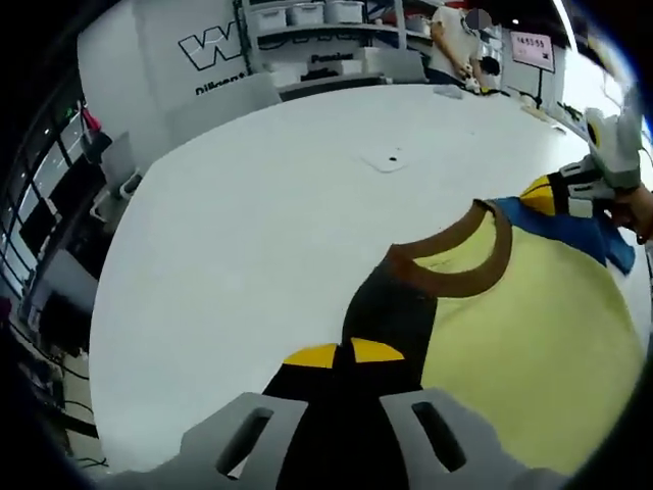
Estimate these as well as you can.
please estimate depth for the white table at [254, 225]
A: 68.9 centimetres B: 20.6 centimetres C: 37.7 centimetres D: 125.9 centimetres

B

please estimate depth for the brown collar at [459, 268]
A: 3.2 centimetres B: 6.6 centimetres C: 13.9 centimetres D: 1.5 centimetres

C

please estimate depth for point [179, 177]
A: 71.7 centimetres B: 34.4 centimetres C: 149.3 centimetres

B

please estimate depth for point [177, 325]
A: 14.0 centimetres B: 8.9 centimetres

A

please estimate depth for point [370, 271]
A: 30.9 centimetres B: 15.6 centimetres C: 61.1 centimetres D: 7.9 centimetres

B

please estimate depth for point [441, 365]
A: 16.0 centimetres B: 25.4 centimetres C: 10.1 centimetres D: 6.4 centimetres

C

